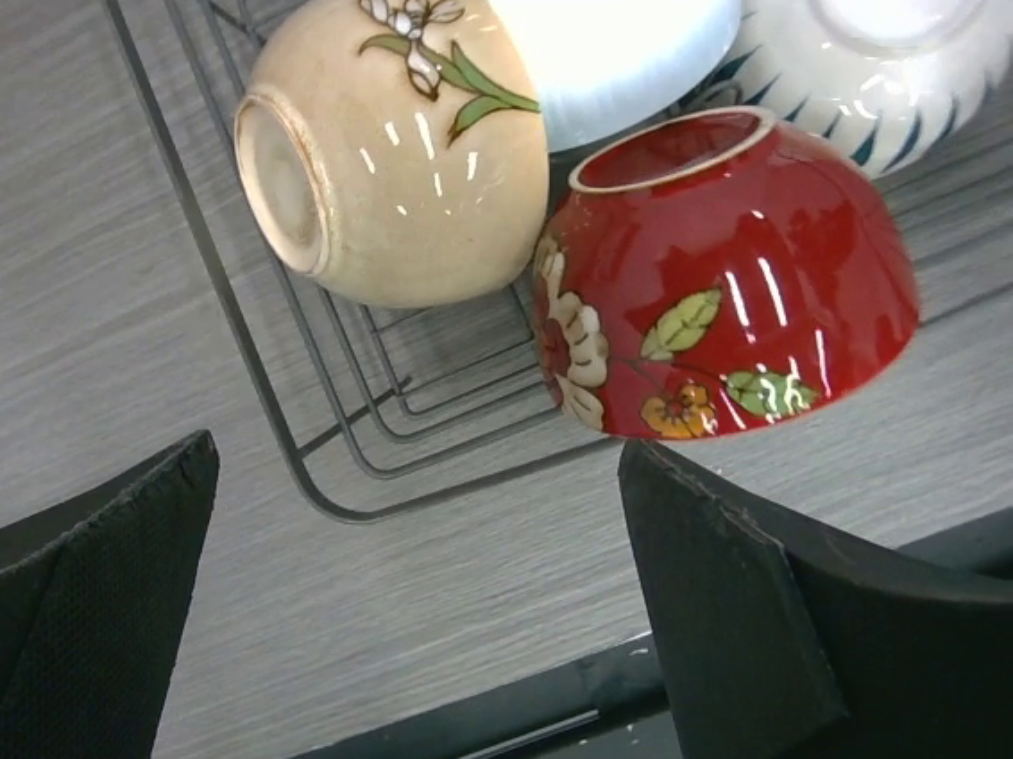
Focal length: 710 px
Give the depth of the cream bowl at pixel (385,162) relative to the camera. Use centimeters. 19.4cm.
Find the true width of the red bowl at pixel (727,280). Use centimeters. 9.9cm.
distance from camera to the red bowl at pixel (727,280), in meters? 0.173m.
